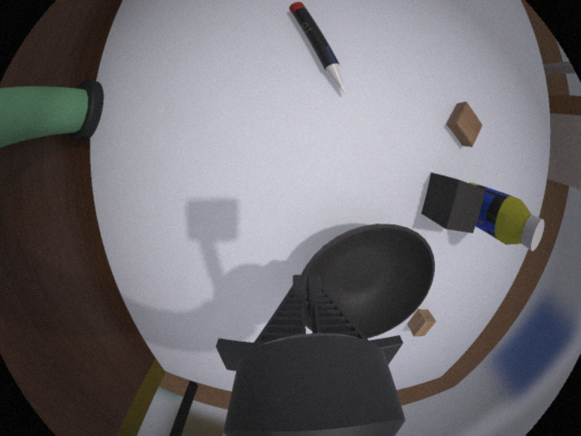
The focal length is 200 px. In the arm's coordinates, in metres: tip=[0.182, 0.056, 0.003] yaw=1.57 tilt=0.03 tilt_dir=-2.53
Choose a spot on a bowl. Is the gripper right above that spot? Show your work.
Bowl: at (375, 274)
Spot straight below the gripper: (305, 268)
Offset right in the picture ≈ 0.084 m
Offset up in the picture ≈ -0.039 m
Picture right, in the arm's axes = (cos(yaw), sin(yaw)) = (cos(1.57), sin(1.57)) = (0.001, 1.000)
Picture up, in the arm's axes = (-sin(yaw), cos(yaw)) = (-1.000, 0.001)
Move = offset right × picture right + offset up × picture up = 0.084 × (0.001, 1.000) + (-0.039) × (-1.000, 0.001) = (0.039, 0.084) m
Target = tip + move = (0.182, 0.056) + (0.039, 0.084) = (0.221, 0.140) m
Distance to move = √(0.039² + 0.084²) = 0.093 m
Lined up (within 0.02 m)? 0.093 ≥ 0.02, so no
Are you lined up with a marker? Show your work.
Marker: at (318, 42)
Spot straight below the gripper: (305, 268)
Offset right in the picture ≈ 0.009 m
Offset up in the picture ≈ 0.191 m
Picture right, in the arm's axes = (cos(yaw), sin(yaw)) = (cos(1.57), sin(1.57)) = (0.001, 1.000)
Picture up, in the arm's axes = (-sin(yaw), cos(yaw)) = (-1.000, 0.001)
Move = offset right × picture right + offset up × picture up = 0.009 × (0.001, 1.000) + 0.191 × (-1.000, 0.001) = (-0.191, 0.009) m
Target = tip + move = (0.182, 0.056) + (-0.191, 0.009) = (-0.009, 0.065) m
Distance to move = √((-0.191)² + 0.009²) = 0.191 m
Lined up (within 0.02 m)? 0.191 ≥ 0.02, so no
